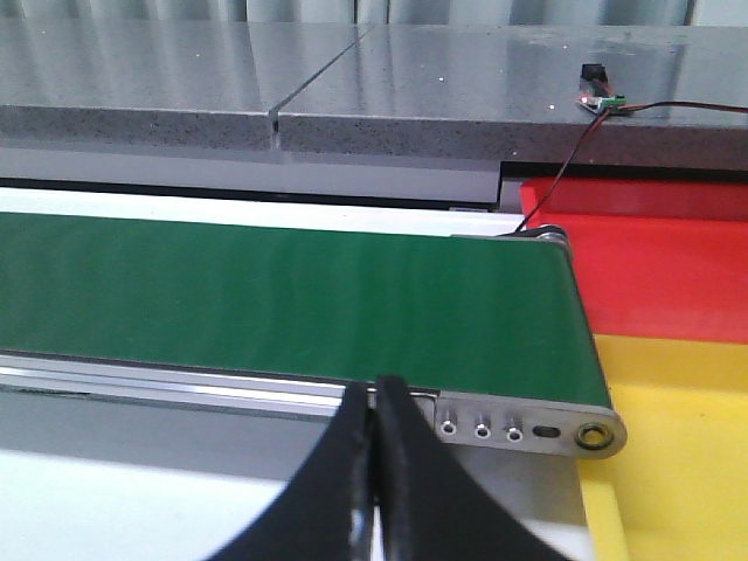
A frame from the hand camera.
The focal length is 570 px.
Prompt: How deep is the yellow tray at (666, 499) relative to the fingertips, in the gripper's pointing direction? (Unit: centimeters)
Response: About 12.1 centimeters, forward only.

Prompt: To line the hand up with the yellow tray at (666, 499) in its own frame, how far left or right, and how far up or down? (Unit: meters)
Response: Go 0.141 meters right and 0.132 meters down.

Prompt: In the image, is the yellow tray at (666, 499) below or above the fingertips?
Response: The yellow tray at (666, 499) appears below the fingertips in the image.

